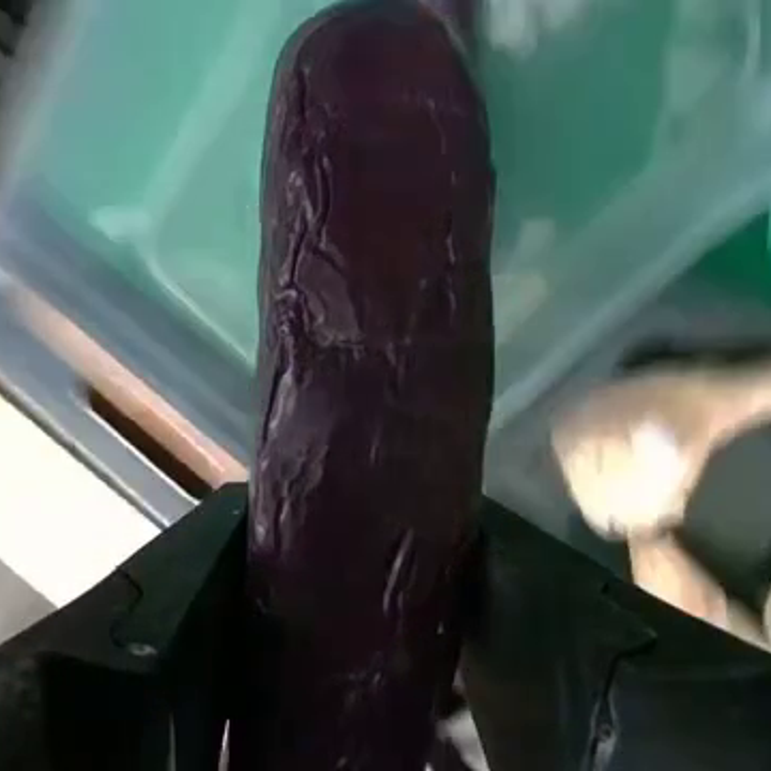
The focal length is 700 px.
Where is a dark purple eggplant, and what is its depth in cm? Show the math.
Position in the image: (378, 172)
Opposite edges: (259, 382), (490, 396)
Span in pixels = √((490 - 259)² + (396 - 382)²) = 231 px
True span ≈ 2.6 cm
Distance from the camera = focal length × true span / span in pixels = 700 × 2.6 / 231 = 7.9 cm
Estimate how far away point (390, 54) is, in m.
0.076
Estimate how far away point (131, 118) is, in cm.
25.6
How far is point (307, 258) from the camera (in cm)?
7.6
